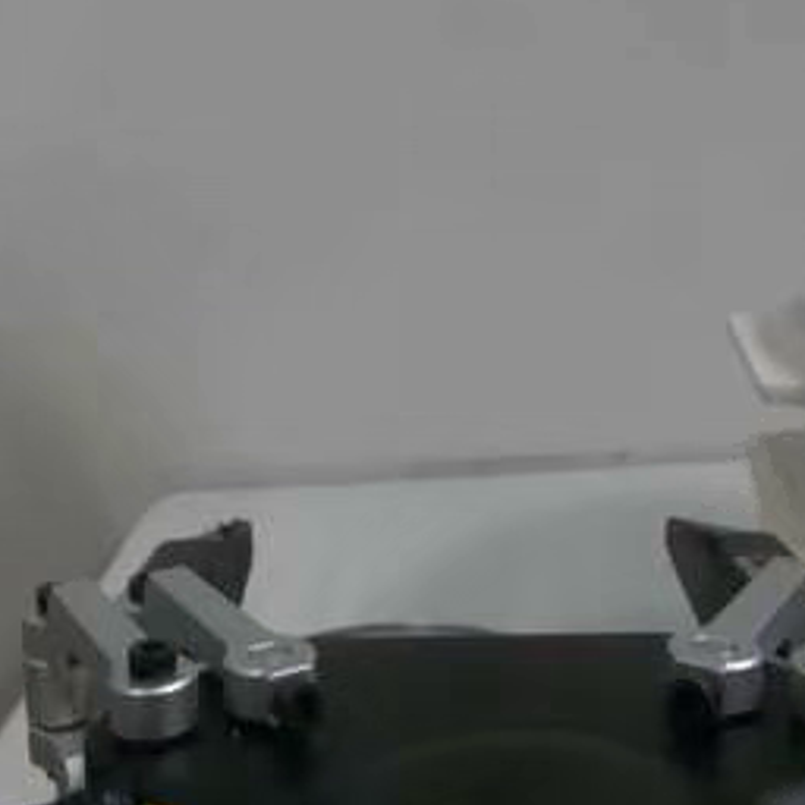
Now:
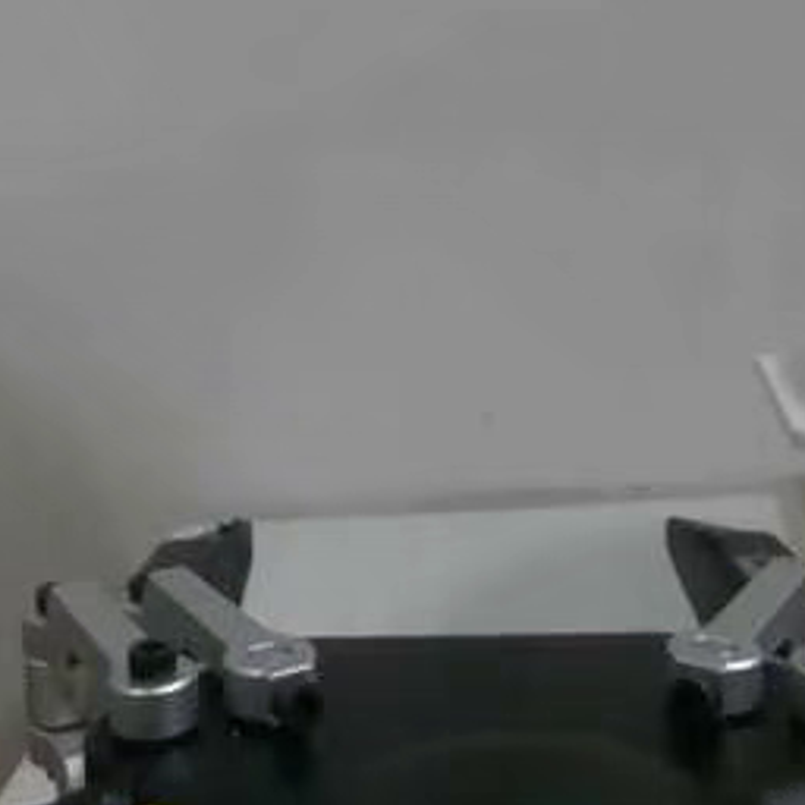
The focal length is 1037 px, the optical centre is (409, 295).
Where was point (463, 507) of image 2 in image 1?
[446, 473]
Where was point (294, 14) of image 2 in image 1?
out of view
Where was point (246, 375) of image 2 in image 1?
[230, 343]
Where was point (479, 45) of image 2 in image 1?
[460, 13]
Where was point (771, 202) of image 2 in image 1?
[750, 170]
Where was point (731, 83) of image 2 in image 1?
[710, 51]
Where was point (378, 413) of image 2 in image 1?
[362, 380]
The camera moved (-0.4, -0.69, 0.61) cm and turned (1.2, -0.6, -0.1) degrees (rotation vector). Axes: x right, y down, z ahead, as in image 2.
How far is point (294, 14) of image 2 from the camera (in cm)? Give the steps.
In image 1: out of view, so can't triangulate
Depth: about 67.0 cm
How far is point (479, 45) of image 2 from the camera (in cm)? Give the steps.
In image 1: (460, 13)
Lens distortion: small
Without the rotation = (460, 13) rotated by (-1.2, 0.6, 0.1) degrees = (471, 36)
Disparity in y = 36 - 45 = -9 px, too small to triangulate
Depth: about 66.0 cm
